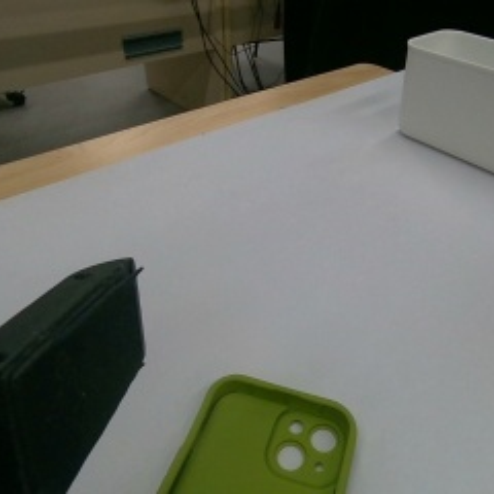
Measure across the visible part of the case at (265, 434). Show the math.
Actual span ≈ 7.7 cm
Edge pixels: (190, 434), (355, 434)
Span in pixels = 355 - 190 = 165 px
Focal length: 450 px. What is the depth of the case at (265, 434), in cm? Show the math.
Depth = focal length * actual span / span in pixels = 450 * 7.7 / 165 = 21.0 cm
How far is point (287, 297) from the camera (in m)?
0.29
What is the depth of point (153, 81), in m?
2.03
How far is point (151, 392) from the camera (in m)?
0.23
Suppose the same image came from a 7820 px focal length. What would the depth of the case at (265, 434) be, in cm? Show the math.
Depth = focal length * actual span / span in pixels = 7820 * 7.7 / 165 = 364.9 cm
